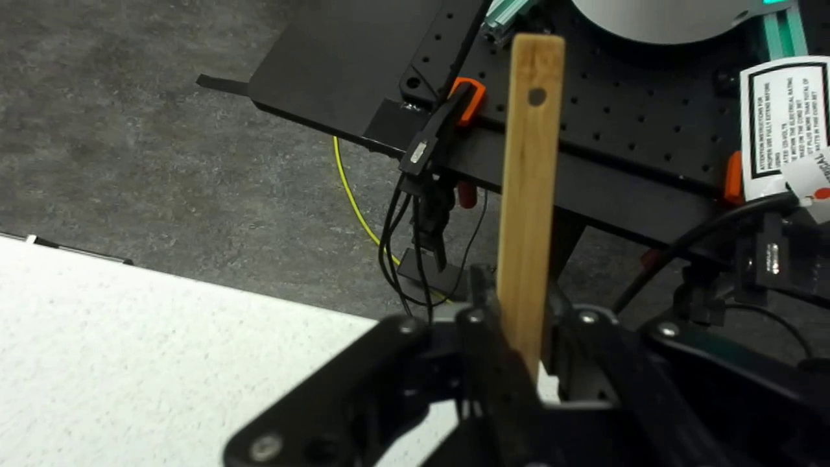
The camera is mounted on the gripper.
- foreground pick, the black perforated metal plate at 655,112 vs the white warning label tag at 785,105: white warning label tag
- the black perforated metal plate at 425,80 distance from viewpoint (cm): 38.8
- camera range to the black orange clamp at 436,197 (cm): 39.7
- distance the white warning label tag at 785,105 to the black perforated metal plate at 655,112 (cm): 7.8
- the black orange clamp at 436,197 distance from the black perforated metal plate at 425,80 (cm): 9.5
